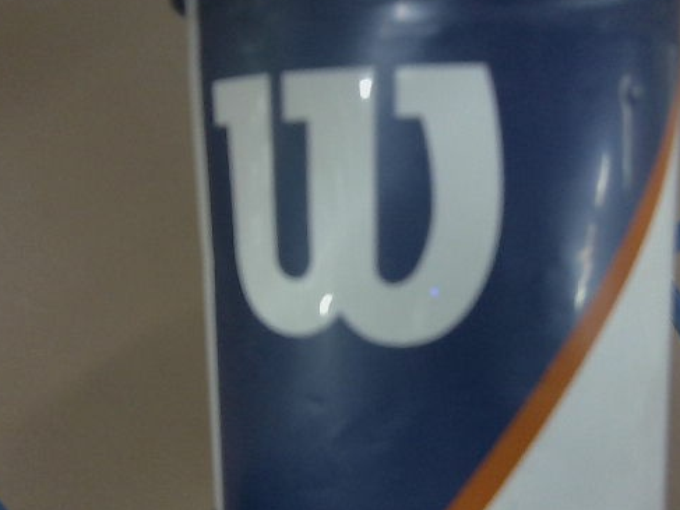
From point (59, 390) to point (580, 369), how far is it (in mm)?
185

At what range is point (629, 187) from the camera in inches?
3.35

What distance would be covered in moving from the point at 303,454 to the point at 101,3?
0.633ft

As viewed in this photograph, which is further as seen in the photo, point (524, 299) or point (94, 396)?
point (94, 396)

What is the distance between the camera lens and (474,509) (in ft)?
0.255

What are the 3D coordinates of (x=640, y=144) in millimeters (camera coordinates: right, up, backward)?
(40, 15, -86)

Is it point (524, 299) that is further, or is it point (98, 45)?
point (98, 45)

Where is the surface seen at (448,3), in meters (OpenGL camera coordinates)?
(0.012, 0.028, -0.071)

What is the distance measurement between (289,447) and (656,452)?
60mm

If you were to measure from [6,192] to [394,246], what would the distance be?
18.3cm

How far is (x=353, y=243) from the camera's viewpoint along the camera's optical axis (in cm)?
7.6

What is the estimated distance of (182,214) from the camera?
22.4 centimetres

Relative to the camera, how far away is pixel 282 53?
7.7 cm

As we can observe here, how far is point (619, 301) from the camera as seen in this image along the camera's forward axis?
8.7 centimetres

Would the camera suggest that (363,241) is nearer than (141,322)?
Yes

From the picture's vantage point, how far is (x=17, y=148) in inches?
8.51

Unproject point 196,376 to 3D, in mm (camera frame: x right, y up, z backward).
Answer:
(-49, -41, -223)

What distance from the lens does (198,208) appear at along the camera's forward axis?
0.737 ft

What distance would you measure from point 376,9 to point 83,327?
179 millimetres

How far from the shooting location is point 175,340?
22.3 centimetres

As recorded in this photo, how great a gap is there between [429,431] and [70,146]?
18.3cm
